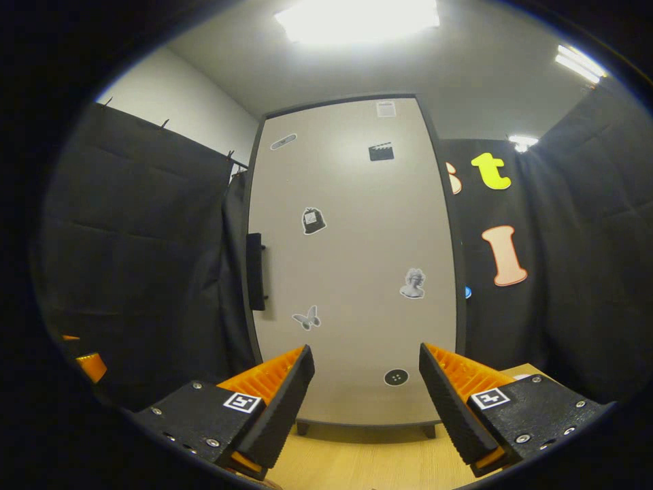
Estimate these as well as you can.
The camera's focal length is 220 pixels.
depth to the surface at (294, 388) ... 10.3 centimetres.
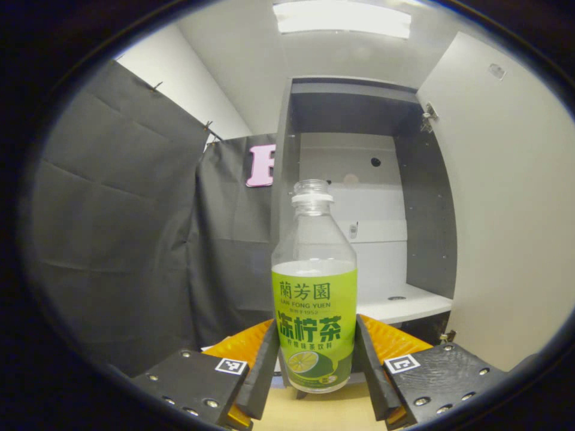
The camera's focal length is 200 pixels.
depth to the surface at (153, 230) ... 80.1 centimetres.
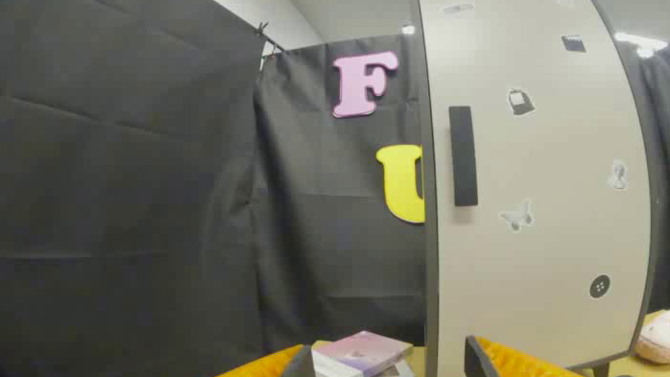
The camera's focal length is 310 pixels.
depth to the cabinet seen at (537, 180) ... 36.8 centimetres.
